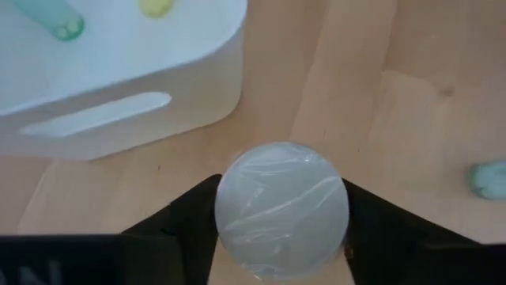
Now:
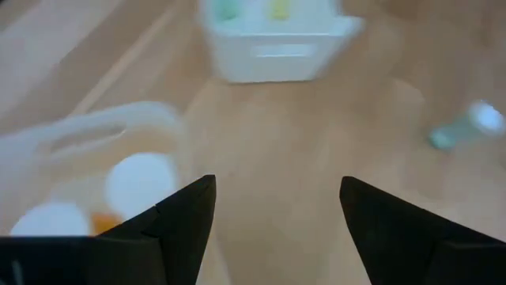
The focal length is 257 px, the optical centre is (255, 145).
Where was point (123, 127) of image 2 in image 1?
out of view
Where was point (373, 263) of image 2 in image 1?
on the gripper
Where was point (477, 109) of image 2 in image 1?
out of view
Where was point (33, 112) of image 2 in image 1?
out of view
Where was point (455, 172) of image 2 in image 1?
out of view
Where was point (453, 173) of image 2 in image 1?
out of view
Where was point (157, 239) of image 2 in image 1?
on the gripper
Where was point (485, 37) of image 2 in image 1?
out of view
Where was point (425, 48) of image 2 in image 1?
out of view
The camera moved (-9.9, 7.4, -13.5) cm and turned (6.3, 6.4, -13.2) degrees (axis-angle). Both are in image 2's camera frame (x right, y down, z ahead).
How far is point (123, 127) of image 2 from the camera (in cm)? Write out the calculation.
Match in image 1: out of view, so can't triangulate
Depth by eye ≈ 24.6 cm
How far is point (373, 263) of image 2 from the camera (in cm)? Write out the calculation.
Match in image 1: it moves with the camera, so can't triangulate
Depth by eye ≈ 8.1 cm
